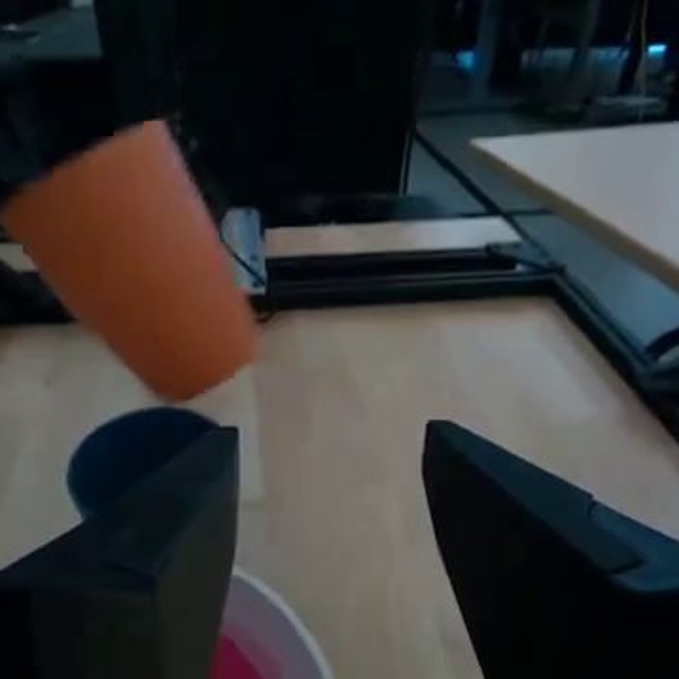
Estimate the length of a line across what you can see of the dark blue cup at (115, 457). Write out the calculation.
True size ≈ 6.9 cm
Edges: (69, 491), (182, 409)
Apparent size = √((182 − 69)² + (491 − 409)²) = 140 px
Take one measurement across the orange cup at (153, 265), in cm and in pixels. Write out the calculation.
True size ≈ 6.7 cm
Edges: (71, 310), (216, 232)
Apparent size = √((216 − 71)² + (310 − 232)²) = 165 px
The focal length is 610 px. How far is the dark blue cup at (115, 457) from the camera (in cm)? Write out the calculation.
Depth = focal length × true size / apparent size = 610 × 6.9 / 140 = 30.1 cm
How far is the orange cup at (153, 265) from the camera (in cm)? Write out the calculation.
Depth = focal length × true size / apparent size = 610 × 6.7 / 165 = 24.8 cm
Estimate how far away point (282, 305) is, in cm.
59.9
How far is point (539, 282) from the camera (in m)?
0.621
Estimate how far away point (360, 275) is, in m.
0.643
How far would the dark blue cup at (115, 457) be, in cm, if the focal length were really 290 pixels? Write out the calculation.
Depth = focal length × true size / apparent size = 290 × 6.9 / 140 = 14.3 cm
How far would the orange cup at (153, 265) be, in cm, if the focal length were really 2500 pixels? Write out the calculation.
Depth = focal length × true size / apparent size = 2500 × 6.7 / 165 = 101.5 cm
